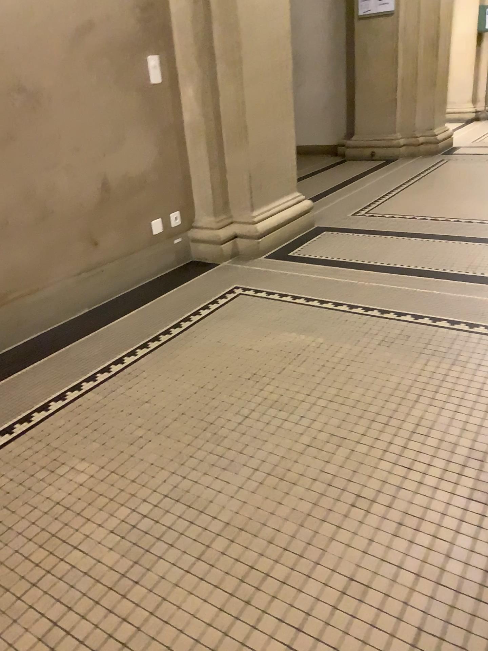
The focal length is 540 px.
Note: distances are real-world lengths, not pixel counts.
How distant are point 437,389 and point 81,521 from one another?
1280mm

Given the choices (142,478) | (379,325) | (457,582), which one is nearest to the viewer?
(457,582)

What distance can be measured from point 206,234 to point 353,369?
1.71 metres

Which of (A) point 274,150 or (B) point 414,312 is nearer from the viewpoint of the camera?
(B) point 414,312

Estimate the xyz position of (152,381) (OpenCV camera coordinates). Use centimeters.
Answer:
(-37, 26, 219)

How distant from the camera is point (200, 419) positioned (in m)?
1.91

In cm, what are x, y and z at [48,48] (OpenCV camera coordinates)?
(-92, -127, 255)

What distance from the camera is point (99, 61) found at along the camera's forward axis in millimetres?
2807

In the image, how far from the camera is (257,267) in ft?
11.0

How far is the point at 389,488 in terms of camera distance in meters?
1.52

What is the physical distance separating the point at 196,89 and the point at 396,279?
5.53ft

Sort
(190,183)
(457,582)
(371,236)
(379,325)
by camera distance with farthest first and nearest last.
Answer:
(371,236)
(190,183)
(379,325)
(457,582)

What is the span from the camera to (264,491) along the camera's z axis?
1562 millimetres

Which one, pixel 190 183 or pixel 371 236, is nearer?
pixel 190 183

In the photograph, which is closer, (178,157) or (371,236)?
(178,157)

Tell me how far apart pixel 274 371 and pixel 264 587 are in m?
1.00

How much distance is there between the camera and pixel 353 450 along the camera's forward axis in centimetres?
169

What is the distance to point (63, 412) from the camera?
204 cm

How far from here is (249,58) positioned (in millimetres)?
3385

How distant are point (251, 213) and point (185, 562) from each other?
8.72 ft

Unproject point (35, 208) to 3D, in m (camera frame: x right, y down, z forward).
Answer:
(-1.01, -0.54, 2.63)

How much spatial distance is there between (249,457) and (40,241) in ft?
5.36

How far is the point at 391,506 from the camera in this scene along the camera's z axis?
1463 millimetres
